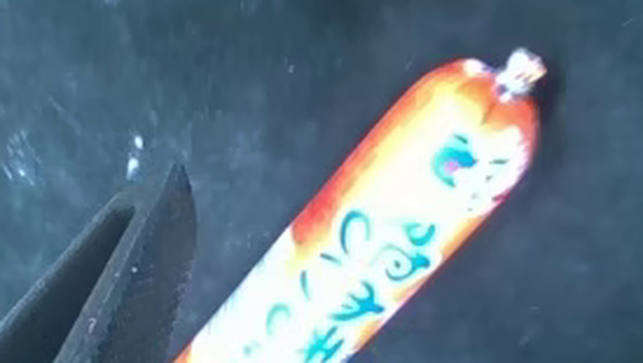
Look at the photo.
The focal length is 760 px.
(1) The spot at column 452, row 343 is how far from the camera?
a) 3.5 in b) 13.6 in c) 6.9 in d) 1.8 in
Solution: c)
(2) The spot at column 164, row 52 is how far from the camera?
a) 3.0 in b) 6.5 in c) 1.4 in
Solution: b)
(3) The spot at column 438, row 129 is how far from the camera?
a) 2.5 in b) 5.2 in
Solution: b)
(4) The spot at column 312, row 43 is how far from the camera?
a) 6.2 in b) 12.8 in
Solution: a)
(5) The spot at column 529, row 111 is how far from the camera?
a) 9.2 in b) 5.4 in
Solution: b)
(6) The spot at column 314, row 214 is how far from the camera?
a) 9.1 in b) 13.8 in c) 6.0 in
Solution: c)
